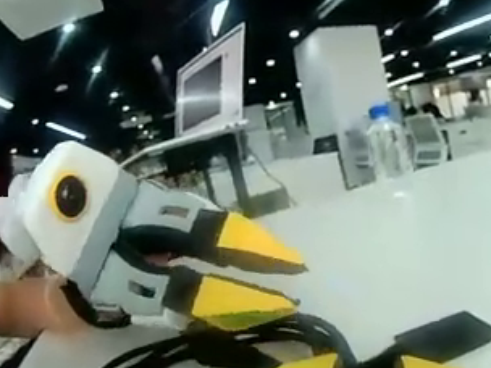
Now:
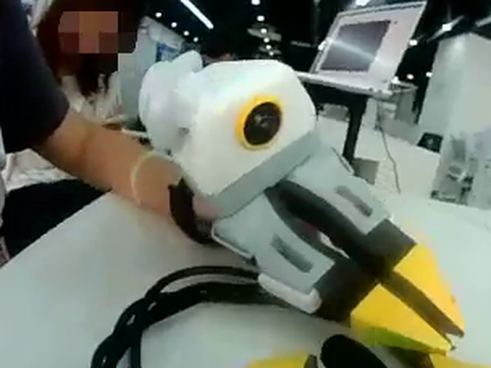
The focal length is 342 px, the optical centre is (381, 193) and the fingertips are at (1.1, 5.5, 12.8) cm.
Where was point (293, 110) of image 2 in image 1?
[90, 171]
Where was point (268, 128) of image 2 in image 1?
[77, 196]
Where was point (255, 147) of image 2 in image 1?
[77, 217]
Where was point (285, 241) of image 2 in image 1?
[136, 281]
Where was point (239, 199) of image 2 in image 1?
[94, 266]
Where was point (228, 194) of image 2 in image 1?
[82, 266]
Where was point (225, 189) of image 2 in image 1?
[77, 264]
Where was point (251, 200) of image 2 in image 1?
[104, 262]
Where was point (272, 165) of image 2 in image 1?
[102, 223]
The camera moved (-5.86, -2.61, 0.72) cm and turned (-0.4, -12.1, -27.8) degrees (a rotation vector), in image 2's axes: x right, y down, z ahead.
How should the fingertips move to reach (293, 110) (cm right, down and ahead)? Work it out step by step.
Match in image 1: (90, 171)
Lens distortion: too large to triangulate
Estimated depth ≈ 14.2 cm
Right of the camera ≈ -3.8 cm
Down from the camera ≈ -3.6 cm
From the fingertips = (right, down, depth) - fingertips = (-3.8, -3.6, 14.2) - (1.1, 5.5, 12.8) = (-4.9, -9.1, 1.4) cm
Between the fingers? no
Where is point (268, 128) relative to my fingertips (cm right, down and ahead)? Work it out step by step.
Match in image 1: (77, 196)
Lens distortion: too large to triangulate
Estimated depth ≈ 13.6 cm
Right of the camera ≈ -4.7 cm
Down from the camera ≈ -2.7 cm
From the fingertips = (right, down, depth) - fingertips = (-4.7, -2.7, 13.6) - (1.1, 5.5, 12.8) = (-5.8, -8.2, 0.8) cm
Between the fingers? no
